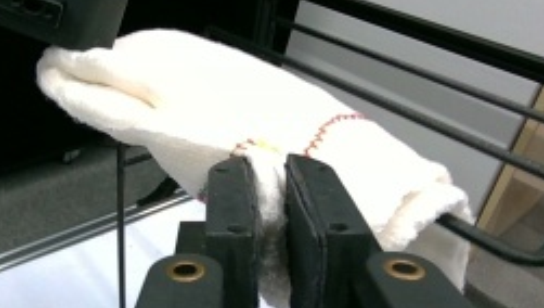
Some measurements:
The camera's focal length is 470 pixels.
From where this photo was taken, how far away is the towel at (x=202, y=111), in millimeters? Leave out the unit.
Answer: 117
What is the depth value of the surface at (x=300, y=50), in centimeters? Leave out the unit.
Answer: 170.4
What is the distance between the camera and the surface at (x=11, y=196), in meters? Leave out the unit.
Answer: 1.460
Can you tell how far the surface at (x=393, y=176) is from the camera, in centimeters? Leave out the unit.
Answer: 10.0
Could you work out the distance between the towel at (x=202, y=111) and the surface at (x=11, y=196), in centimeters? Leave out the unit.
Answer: 159.0
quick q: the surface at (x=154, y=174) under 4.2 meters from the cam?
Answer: Yes.
